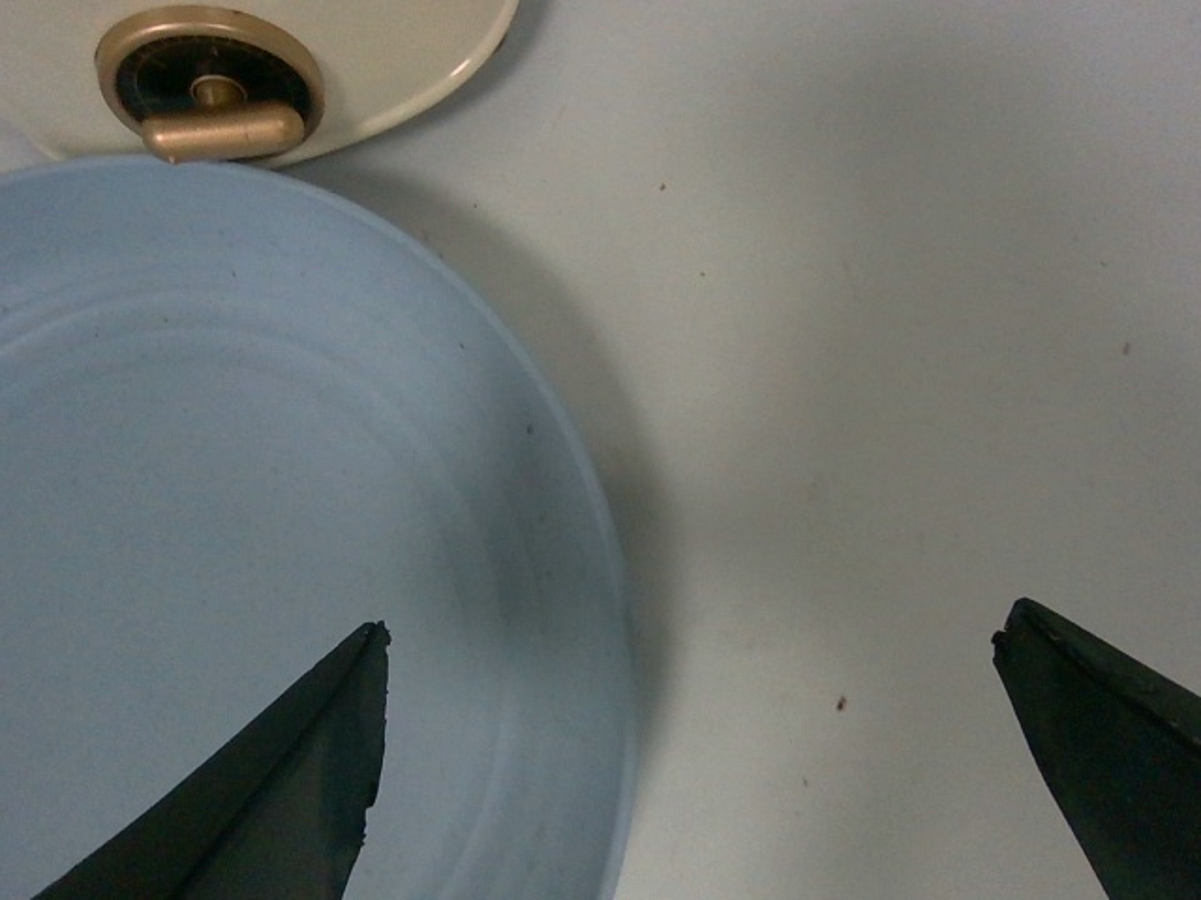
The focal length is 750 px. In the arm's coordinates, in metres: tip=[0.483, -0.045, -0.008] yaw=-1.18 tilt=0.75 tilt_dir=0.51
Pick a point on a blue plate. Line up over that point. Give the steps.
Blue plate: at (276, 439)
Where the gripper would land: (666, 627)
Offset right in the image ≈ -0.090 m
Offset up in the image ≈ 0.040 m
Image right, in the arm's axes = (cos(yaw), sin(yaw)) = (cos(-1.18), sin(-1.18)) = (0.381, -0.925)
Image up, in the arm's axes = (-sin(yaw), cos(yaw)) = (0.925, 0.381)
Move = offset right × image right + offset up × image up = -0.090 × (0.381, -0.925) + 0.040 × (0.925, 0.381) = (0.003, 0.098) m
New position = tip + move = (0.483, -0.045) + (0.003, 0.098) = (0.486, 0.053) m
Distance to move = √(0.003² + 0.098²) = 0.098 m
Already lined up (within 0.02 m)? 0.098 ≥ 0.02, so no
